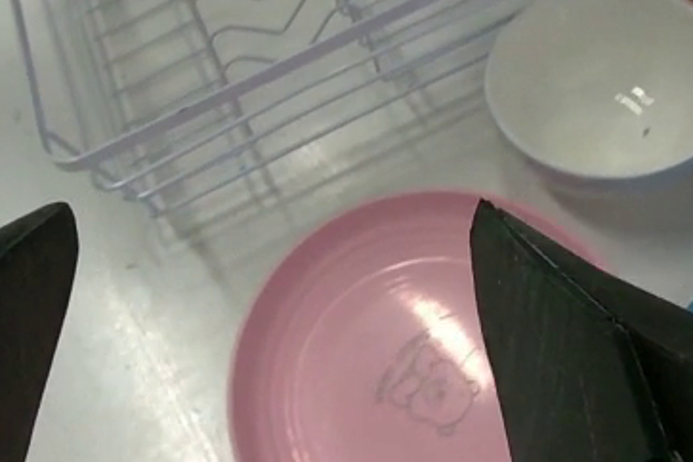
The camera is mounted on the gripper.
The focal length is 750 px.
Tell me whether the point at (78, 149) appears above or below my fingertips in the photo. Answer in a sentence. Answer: In the photo, the point at (78, 149) is above the fingertips.
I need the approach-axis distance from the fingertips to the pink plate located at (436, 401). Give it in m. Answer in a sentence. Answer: Ignoring sideways offset, the pink plate located at (436, 401) is ahead of the fingertips along the tool axis by 0.050 metres.
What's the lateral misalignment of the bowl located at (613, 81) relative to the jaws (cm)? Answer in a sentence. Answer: Relative to the jaws, the side-to-side position of the bowl located at (613, 81) is 17.5 centimetres to the right.
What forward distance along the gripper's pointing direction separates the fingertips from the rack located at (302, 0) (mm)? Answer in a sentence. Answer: The fingertips would draw level with the rack located at (302, 0) after a forward move of 328 millimetres.
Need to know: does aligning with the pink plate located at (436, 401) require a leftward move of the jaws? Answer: No
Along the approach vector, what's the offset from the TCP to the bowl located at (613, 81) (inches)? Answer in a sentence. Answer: The approach depth from the fingertips to the bowl located at (613, 81) is about 7.9 inches.
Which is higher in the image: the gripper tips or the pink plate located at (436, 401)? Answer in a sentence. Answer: The gripper tips are higher in the image.
